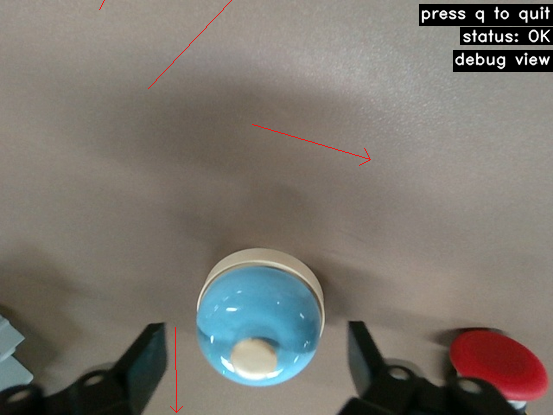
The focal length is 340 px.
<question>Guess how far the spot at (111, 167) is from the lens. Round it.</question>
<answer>Estimated at 6in.</answer>
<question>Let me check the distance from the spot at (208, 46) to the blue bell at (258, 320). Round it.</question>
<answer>roughly 5in</answer>
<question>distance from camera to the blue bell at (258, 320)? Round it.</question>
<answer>Around 6in.</answer>
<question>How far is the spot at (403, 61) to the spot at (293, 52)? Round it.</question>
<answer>Approximately 2in.</answer>
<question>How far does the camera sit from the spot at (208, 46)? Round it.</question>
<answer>5in from the camera.</answer>
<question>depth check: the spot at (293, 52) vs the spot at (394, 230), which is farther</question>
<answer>The spot at (394, 230) is more distant.</answer>
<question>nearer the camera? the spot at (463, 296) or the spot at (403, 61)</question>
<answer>That's the spot at (403, 61).</answer>
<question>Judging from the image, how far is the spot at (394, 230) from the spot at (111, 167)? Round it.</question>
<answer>That's roughly 5in.</answer>
